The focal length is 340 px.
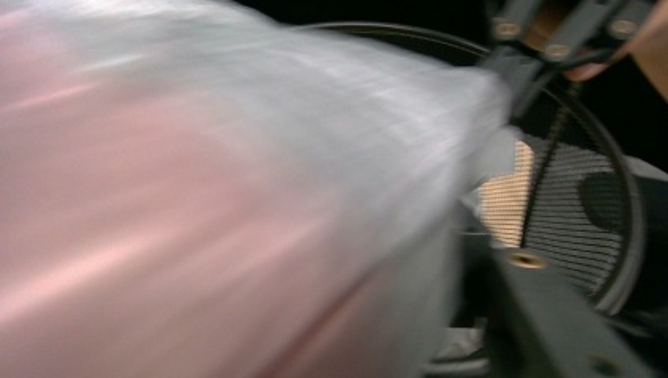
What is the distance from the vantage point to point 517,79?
13.8 cm

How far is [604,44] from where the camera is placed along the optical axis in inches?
5.29

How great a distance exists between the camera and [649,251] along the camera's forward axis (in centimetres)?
43.2

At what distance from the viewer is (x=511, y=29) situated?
13.7cm

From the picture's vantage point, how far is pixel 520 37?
137 millimetres

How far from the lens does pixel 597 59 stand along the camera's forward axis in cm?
13.7

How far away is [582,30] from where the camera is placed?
0.427 feet

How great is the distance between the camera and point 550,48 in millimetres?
136
